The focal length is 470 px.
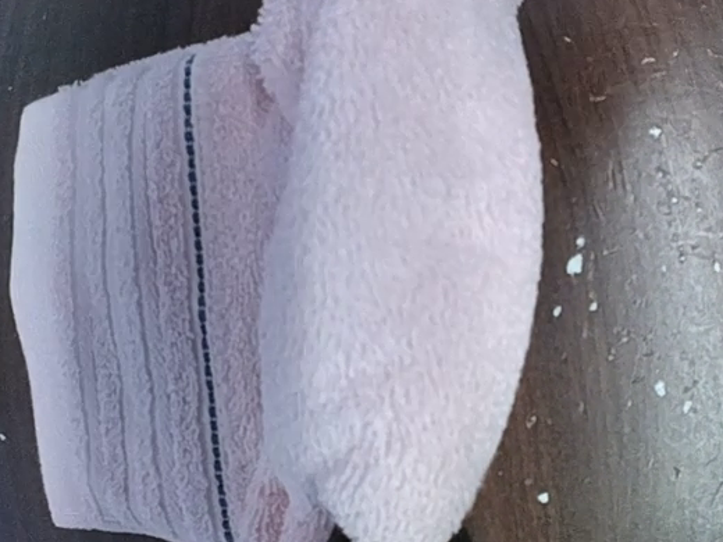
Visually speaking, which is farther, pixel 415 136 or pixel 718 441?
pixel 718 441

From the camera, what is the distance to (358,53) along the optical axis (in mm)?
66

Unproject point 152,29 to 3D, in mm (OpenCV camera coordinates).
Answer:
(-80, -90, 148)

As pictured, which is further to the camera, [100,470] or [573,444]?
[100,470]

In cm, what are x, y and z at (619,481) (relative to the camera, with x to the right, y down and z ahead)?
(6.7, 5.6, 10.1)

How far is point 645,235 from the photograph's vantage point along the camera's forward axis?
104 millimetres

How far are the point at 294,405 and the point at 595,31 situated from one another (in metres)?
0.125

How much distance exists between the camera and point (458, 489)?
0.065m

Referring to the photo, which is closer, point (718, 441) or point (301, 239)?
point (301, 239)

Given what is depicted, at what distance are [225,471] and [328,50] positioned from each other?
9.8cm

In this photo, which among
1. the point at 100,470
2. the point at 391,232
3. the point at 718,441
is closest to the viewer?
the point at 391,232

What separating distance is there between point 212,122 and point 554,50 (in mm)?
94

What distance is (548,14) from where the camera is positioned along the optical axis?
4.50 inches

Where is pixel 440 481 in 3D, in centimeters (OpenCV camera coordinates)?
(1.1, 3.1, 6.4)

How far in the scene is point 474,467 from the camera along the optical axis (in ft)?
0.221

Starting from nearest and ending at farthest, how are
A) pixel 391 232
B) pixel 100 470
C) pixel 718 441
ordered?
pixel 391 232
pixel 718 441
pixel 100 470

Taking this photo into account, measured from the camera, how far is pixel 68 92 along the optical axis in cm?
12.8

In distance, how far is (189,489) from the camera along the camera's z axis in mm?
109

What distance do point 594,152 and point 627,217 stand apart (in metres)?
0.019

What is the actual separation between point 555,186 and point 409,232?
6.4 cm

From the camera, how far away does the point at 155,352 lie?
0.111 meters

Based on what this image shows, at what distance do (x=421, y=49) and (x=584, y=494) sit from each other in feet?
0.365

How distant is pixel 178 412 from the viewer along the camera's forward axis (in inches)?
4.30
